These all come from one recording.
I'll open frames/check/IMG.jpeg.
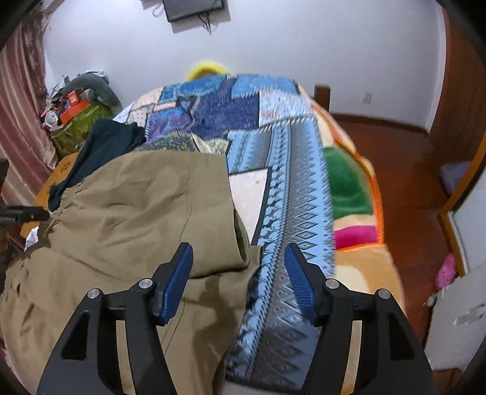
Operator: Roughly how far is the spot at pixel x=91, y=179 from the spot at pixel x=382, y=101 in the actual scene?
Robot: 1897 millimetres
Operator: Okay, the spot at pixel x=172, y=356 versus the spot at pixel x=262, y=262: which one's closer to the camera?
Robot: The spot at pixel x=172, y=356
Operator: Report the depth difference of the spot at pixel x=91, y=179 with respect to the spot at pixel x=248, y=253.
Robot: 101 millimetres
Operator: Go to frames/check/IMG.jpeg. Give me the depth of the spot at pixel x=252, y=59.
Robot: 1043 millimetres
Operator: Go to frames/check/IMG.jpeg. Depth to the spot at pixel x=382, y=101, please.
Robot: 1069 millimetres
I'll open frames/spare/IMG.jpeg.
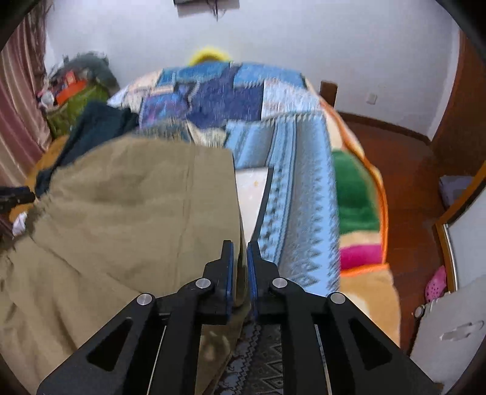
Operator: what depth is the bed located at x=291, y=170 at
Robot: 238 millimetres
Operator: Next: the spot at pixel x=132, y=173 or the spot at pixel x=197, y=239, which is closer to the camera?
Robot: The spot at pixel x=197, y=239
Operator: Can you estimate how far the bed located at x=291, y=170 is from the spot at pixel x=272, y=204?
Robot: 60 millimetres
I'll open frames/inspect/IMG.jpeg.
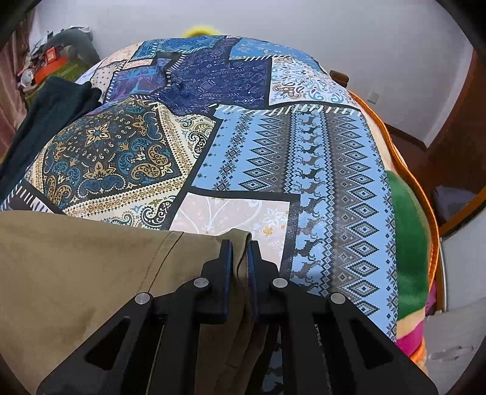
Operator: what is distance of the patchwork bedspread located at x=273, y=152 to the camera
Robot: 176 millimetres
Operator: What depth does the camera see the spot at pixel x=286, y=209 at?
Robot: 137 millimetres
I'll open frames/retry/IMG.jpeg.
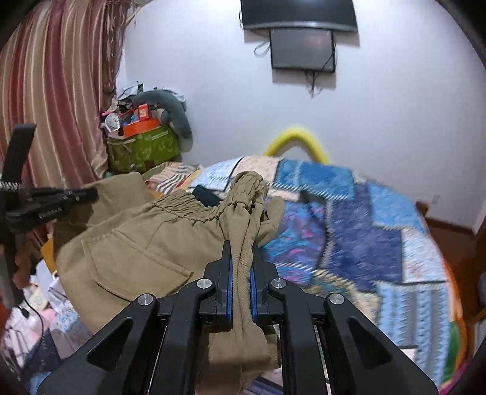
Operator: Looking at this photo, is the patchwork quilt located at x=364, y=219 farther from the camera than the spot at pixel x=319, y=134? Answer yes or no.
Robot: No
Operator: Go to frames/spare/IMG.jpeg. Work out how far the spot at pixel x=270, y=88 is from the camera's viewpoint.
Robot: 379 millimetres
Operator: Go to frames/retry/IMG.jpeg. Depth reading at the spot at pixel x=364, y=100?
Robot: 867 millimetres
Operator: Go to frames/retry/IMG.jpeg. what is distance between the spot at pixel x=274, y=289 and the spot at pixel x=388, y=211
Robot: 484 millimetres
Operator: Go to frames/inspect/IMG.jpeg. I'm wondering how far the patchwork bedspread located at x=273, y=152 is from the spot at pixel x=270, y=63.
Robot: 216 millimetres
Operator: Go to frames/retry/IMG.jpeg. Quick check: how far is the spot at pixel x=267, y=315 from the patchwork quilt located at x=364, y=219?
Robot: 450 millimetres
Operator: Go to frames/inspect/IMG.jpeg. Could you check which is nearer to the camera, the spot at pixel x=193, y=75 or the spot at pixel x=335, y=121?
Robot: The spot at pixel x=335, y=121
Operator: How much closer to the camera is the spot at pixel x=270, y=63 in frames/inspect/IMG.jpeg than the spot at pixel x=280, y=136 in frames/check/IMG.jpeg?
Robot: 71 millimetres
